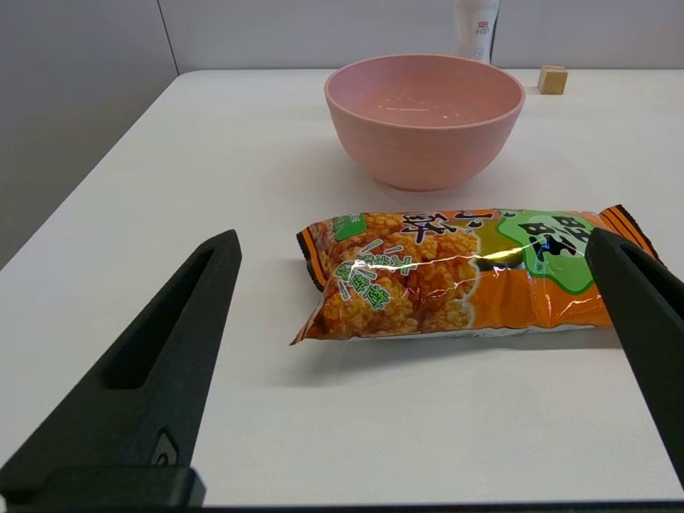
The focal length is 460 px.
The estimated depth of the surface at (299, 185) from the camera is 15.1 in.
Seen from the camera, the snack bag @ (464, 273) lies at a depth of 9.0 in.
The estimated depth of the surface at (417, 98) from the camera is 16.2 in.
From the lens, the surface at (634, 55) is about 21.8 in away.
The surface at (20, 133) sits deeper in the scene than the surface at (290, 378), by 18.5 in.
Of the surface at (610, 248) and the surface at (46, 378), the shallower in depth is the surface at (610, 248).
